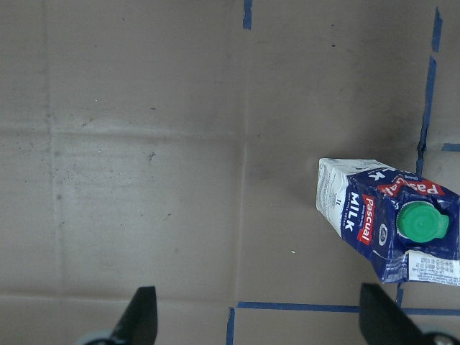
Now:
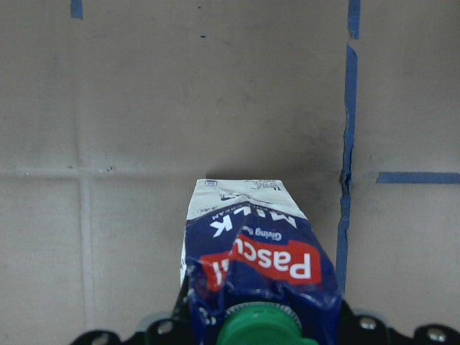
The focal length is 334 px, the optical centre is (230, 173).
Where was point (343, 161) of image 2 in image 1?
[420, 135]
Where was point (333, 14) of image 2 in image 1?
[422, 34]
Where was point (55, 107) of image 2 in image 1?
[226, 90]
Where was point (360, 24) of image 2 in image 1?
[440, 41]
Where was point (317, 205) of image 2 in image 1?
[400, 164]
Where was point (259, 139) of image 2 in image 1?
[365, 118]
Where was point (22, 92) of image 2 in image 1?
[204, 79]
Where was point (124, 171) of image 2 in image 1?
[270, 137]
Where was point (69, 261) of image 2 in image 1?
[225, 198]
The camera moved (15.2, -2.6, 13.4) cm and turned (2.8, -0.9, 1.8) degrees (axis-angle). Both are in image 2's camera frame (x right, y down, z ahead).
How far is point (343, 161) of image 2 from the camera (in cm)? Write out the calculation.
In image 1: (420, 135)
Lens distortion: small
Without the rotation = (420, 135) rotated by (-2.8, 0.9, -1.8) degrees = (425, 145)
Parallax in x = 425 - 343 = 82 px
Pixels from centre = 425 - 230 = 195 px
Depth = (focal length * move right - pixels from centre * move ahead) / parallax = (334 * 15.2 - 195 * 13.4) / 82 = (5076.8 - 2613) / 82 = 2463.8 / 82 = 30.0 cm
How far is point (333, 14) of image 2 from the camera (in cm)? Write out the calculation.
In image 1: (422, 34)
Lens distortion: small
Without the rotation = (422, 34) rotated by (-2.8, 0.9, -1.8) degrees = (421, 46)
Parallax in x = 421 - 333 = 88 px
Pixels from centre = 421 - 230 = 191 px
Depth = (focal length * move right - pixels from centre * move ahead) / parallax = (334 * 15.2 - 191 * 13.4) / 88 = (5076.8 - 2559.4) / 88 = 2517.4 / 88 = 28.6 cm
